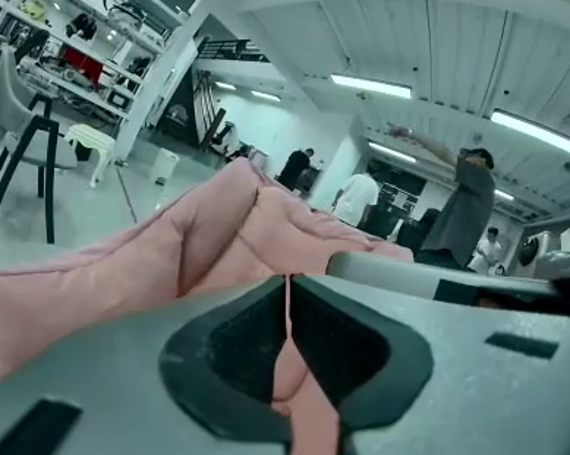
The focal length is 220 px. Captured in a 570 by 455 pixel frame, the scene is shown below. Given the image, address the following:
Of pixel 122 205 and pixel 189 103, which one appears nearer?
pixel 122 205

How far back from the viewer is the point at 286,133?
4760 mm

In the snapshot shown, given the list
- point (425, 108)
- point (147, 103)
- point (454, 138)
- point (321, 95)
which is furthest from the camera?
point (321, 95)

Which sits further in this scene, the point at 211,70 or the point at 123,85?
the point at 211,70

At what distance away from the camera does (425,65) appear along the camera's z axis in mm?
1970

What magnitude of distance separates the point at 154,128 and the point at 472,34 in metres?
5.45

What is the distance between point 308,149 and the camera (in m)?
4.53

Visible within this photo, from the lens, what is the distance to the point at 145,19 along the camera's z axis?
157.2 cm

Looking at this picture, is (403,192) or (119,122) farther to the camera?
(403,192)

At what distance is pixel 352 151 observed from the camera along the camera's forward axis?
4.58 meters

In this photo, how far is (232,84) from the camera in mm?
4695

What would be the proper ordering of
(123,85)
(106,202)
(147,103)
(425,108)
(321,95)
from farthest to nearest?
(321,95) > (425,108) > (147,103) > (123,85) > (106,202)

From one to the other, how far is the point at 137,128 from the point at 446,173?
5.75 meters

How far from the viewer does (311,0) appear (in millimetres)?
1604

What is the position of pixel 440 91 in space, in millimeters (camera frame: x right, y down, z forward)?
(2211, -1761, 2306)

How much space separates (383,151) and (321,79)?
2.13 metres

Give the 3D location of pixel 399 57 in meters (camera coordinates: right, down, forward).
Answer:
(1.518, -2.093, 2.097)

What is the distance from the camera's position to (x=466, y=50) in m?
1.41

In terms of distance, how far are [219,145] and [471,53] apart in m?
5.30

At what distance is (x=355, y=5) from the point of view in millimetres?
1555

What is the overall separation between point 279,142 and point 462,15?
4187 mm

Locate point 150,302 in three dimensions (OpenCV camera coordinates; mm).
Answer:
(-263, 160, 413)

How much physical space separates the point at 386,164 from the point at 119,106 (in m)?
5.11
